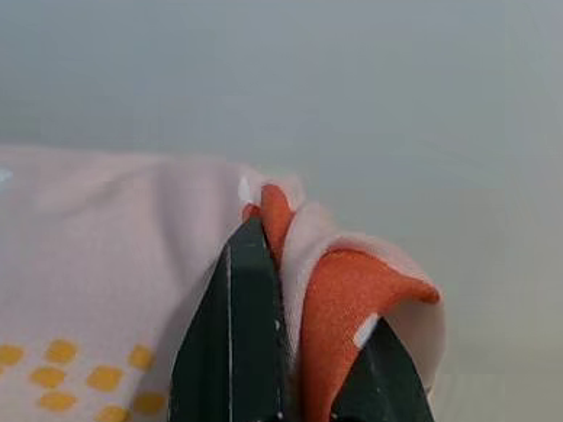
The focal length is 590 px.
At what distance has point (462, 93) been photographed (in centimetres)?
91.2

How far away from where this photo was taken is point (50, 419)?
8.8 centimetres

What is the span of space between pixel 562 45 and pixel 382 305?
909mm

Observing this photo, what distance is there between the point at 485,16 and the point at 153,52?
48.3 cm

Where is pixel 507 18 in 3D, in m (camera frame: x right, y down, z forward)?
(0.321, -0.276, 0.854)

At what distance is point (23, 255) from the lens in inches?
4.41

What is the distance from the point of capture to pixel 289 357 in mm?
76

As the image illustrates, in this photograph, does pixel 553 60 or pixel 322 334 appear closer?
pixel 322 334

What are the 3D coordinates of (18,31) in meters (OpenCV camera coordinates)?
(-0.385, -0.263, 0.819)

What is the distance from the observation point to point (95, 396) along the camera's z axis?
9.4cm

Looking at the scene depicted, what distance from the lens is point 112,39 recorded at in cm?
83.5

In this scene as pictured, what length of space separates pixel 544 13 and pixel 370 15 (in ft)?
0.785

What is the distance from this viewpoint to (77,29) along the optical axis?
0.827 metres

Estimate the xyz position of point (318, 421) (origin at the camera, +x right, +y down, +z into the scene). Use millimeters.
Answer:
(4, 24, 70)

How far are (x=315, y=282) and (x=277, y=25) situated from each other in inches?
32.62

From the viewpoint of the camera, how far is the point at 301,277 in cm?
8.4

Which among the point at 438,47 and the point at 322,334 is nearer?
the point at 322,334

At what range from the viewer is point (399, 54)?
88.9 centimetres

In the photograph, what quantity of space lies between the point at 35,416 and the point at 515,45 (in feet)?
2.987

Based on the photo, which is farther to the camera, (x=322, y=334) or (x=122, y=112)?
(x=122, y=112)

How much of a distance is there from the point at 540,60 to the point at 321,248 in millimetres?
900
